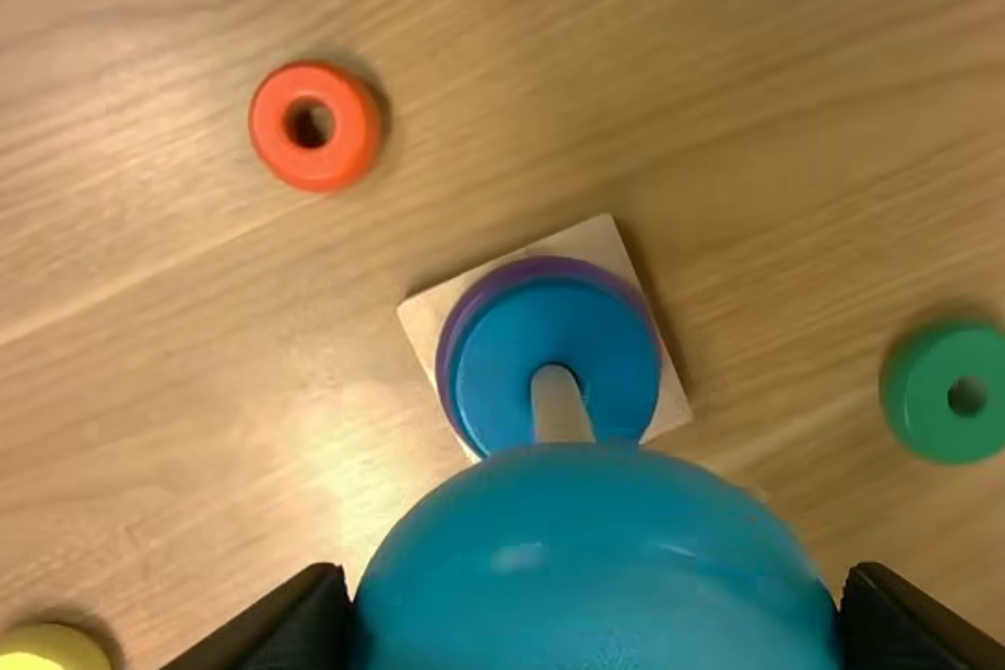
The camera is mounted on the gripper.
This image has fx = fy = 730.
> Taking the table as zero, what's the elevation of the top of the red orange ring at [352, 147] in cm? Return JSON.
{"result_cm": 2.0}
